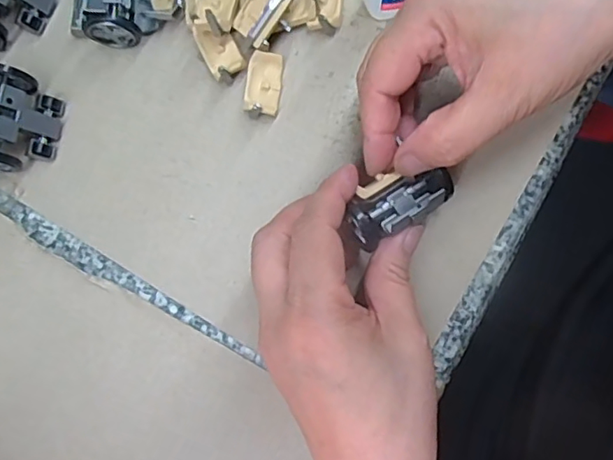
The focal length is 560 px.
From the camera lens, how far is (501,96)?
20.6 cm

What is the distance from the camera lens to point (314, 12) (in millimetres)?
285

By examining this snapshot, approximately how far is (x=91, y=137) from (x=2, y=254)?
7.2cm

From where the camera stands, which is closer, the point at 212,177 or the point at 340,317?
the point at 340,317

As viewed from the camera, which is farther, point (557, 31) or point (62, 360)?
point (62, 360)

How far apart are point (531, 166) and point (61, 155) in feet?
0.78

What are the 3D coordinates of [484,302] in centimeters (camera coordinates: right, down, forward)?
(8.6, 3.5, 26.7)

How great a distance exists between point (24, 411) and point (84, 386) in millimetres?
30

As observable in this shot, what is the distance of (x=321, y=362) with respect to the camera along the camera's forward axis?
0.20 metres

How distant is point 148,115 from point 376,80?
0.427ft

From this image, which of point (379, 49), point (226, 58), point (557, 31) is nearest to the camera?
point (557, 31)

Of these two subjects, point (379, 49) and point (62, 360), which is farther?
point (62, 360)

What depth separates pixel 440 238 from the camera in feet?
0.89

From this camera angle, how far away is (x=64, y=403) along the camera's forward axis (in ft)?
0.89

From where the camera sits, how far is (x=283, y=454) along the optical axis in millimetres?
258

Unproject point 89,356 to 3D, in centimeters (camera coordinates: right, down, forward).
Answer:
(-10.4, 6.1, 27.3)

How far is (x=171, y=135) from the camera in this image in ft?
0.95

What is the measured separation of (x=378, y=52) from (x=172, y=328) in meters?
0.16

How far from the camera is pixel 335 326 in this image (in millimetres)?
198

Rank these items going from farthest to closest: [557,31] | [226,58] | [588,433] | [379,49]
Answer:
[226,58] → [588,433] → [379,49] → [557,31]

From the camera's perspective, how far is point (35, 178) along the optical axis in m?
0.29

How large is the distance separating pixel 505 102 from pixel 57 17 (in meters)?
0.24

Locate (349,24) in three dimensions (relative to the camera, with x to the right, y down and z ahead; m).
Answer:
(0.023, -0.109, 0.296)
